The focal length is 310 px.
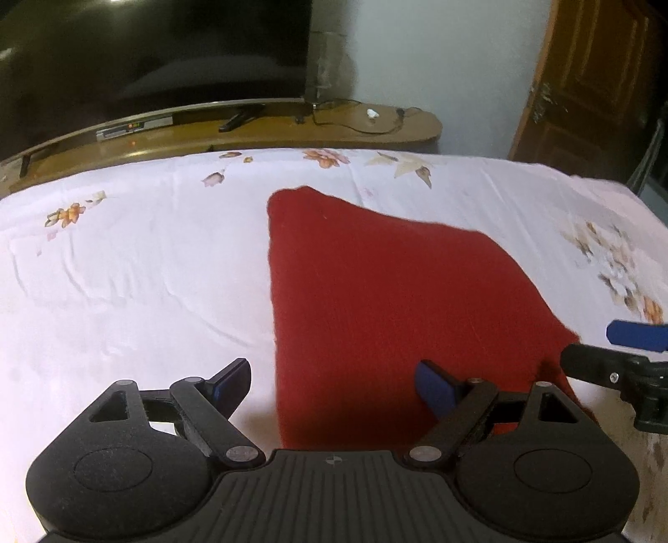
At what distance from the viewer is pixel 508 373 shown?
0.173 meters

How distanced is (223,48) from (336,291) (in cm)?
81.3

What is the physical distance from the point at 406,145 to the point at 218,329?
75.6cm

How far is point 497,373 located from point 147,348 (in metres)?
0.252

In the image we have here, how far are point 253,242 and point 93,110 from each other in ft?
2.875

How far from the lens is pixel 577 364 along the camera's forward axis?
0.129 metres

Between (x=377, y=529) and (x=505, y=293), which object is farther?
(x=505, y=293)

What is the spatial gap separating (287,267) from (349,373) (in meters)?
0.087

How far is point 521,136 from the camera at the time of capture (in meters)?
1.034

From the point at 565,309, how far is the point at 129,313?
17.40 inches

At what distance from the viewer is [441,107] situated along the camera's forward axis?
1059 mm

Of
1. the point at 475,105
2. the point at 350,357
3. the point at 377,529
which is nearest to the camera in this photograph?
the point at 377,529

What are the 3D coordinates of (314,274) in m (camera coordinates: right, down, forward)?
(-0.013, -0.008, 0.204)

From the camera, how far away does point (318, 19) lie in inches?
29.86

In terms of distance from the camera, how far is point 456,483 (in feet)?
0.168

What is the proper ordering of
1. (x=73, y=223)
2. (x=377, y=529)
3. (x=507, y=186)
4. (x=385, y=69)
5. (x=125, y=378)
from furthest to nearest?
1. (x=385, y=69)
2. (x=507, y=186)
3. (x=73, y=223)
4. (x=125, y=378)
5. (x=377, y=529)

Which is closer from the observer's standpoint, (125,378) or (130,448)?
(130,448)

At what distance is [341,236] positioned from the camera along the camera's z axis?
0.758 ft

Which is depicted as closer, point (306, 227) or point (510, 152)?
point (306, 227)

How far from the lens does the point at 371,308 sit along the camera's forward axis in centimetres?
19.1

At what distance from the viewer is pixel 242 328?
0.768 ft

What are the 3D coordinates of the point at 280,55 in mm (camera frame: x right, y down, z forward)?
(-143, -619, 657)

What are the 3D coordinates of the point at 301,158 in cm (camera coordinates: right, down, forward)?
(-4.8, -19.1, 43.5)
